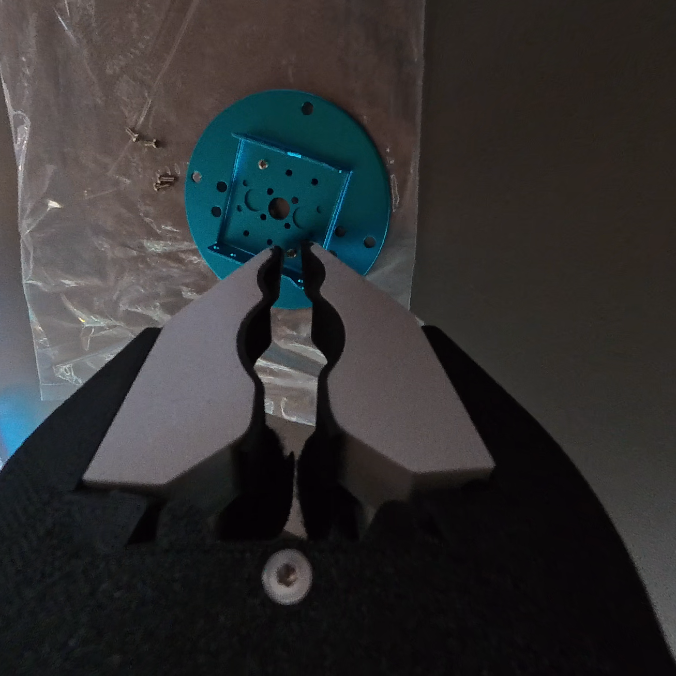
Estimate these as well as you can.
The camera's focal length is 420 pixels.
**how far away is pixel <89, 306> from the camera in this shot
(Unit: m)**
0.182

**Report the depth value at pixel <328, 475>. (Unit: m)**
0.192

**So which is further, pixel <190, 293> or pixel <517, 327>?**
pixel <190, 293>

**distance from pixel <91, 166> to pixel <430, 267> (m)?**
0.150

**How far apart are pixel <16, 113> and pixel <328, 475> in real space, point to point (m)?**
0.215

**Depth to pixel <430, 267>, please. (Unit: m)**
0.148

